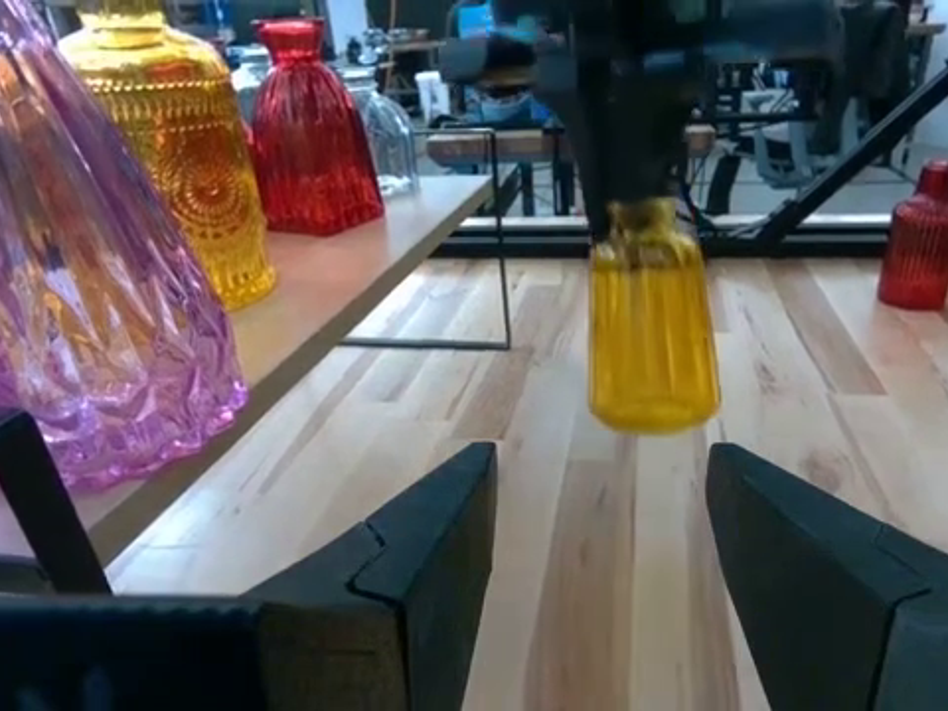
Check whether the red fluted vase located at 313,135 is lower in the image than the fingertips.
No.

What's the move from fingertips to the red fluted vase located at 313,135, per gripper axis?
Head 142 millimetres left, 52 millimetres up and 271 millimetres forward.

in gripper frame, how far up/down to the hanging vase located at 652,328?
The gripper's vertical error to the hanging vase located at 652,328, expressed in its own frame, is 33 millimetres down.

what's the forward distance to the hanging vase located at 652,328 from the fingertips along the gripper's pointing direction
Estimated 192 millimetres.

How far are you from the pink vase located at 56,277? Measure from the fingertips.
The fingertips are 133 millimetres from the pink vase located at 56,277.

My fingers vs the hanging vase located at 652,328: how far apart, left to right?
Just about 36 millimetres right.

